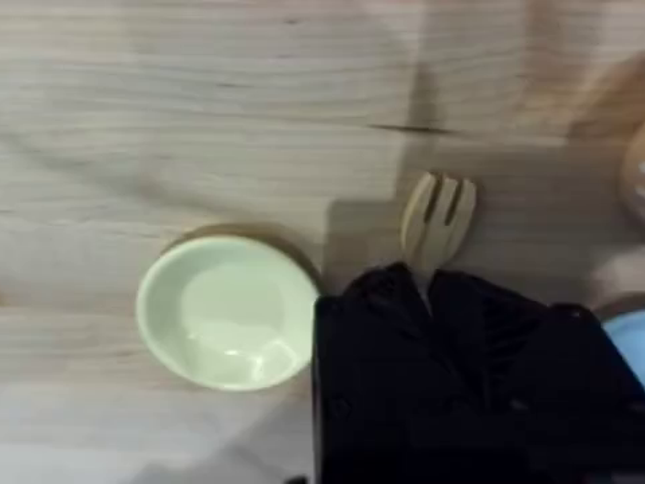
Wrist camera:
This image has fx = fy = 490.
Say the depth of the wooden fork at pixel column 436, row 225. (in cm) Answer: 20.1
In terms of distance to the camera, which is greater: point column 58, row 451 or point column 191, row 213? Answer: point column 58, row 451
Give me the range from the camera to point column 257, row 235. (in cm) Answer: 20.1
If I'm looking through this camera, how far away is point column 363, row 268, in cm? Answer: 20.9
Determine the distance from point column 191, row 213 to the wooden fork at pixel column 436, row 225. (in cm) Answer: 9.9
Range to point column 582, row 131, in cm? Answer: 18.4
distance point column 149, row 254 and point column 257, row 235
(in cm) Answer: 4.7
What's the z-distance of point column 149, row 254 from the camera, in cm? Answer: 20.4
